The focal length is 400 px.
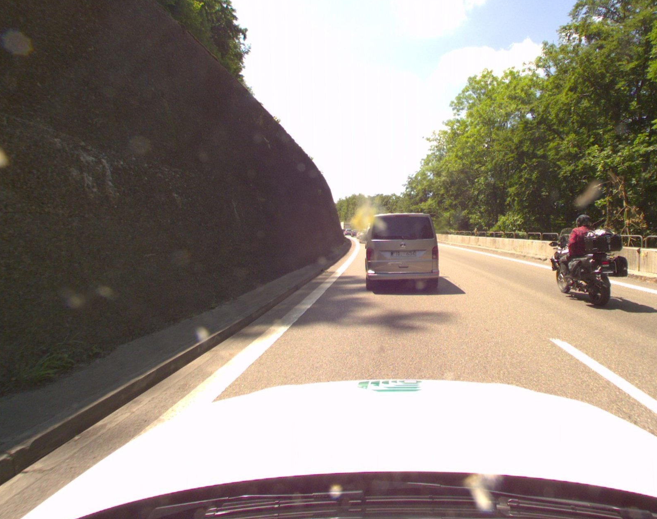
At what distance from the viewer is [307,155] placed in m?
27.5

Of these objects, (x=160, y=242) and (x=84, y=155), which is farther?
(x=160, y=242)

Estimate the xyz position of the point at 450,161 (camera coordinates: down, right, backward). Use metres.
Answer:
(-11.73, 15.05, -46.25)

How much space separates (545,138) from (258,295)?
24.5 metres

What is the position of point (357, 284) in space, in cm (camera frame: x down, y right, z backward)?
(69, 90, -1147)

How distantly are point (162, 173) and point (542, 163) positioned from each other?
26.2m

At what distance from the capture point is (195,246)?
7.79m

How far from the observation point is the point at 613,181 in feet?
59.7

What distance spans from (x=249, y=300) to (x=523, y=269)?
34.0ft

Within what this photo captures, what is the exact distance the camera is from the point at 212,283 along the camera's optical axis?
8008 mm

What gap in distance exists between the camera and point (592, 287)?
7372 mm

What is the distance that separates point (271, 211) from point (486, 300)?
7861mm

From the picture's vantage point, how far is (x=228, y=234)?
9417 millimetres

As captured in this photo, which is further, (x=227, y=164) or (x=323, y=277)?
(x=323, y=277)

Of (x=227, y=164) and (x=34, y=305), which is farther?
(x=227, y=164)

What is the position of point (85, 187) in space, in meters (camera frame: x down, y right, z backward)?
(-0.93, -3.03, -5.54)

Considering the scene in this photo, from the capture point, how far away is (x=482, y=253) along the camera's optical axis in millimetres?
23033

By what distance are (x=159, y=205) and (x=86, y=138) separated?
4.91 ft

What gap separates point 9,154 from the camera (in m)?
4.59

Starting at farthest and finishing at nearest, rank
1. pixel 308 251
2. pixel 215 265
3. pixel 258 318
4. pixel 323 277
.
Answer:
1. pixel 308 251
2. pixel 323 277
3. pixel 215 265
4. pixel 258 318

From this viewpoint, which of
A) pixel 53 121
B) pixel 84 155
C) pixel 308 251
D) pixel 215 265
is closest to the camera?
pixel 53 121

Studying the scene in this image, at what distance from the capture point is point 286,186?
1705 centimetres

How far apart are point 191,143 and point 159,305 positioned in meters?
4.19
